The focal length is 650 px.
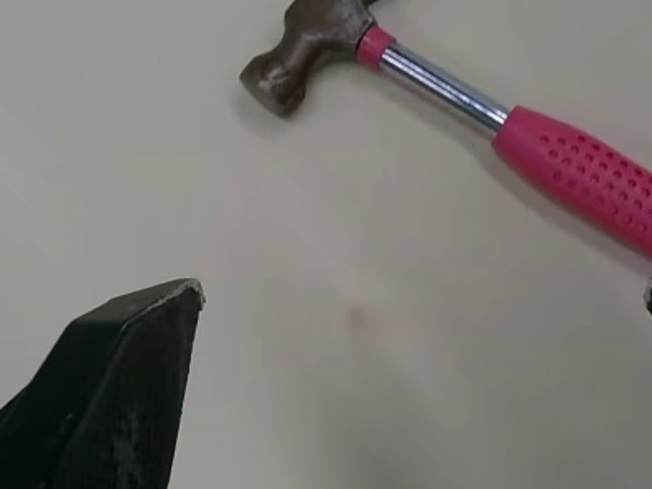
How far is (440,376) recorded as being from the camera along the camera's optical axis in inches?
7.13

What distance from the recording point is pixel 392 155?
7.93 inches

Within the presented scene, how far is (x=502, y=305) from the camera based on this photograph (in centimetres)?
18.4

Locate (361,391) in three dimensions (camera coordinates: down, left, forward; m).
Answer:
(0.041, -0.010, 0.182)

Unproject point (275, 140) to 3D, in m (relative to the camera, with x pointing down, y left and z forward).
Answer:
(-0.033, 0.015, 0.208)

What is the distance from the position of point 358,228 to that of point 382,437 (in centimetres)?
6.1

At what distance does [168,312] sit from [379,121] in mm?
132

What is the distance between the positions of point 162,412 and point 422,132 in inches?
5.53

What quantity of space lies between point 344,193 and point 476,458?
8.6 cm

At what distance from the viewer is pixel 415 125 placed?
0.202 m

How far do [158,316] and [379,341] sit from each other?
0.111 m

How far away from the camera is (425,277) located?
190mm

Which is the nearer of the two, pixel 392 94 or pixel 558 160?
pixel 558 160

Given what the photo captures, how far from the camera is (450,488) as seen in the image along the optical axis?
171 millimetres

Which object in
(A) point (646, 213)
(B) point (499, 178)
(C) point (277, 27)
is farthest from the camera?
(C) point (277, 27)

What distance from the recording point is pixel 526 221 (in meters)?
0.190

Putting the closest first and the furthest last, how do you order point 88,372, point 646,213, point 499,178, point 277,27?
point 88,372
point 646,213
point 499,178
point 277,27

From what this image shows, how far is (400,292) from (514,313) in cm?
3.3

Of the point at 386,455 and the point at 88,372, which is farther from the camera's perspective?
the point at 386,455

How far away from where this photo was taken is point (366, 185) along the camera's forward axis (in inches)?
7.89

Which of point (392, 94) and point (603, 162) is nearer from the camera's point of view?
point (603, 162)

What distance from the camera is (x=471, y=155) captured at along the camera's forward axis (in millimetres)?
197

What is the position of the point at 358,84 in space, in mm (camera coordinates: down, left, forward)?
(-51, -11, 208)
